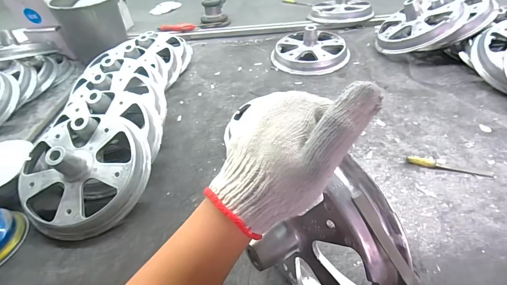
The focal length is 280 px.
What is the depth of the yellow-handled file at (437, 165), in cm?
46.7
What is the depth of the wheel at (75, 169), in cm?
44.4
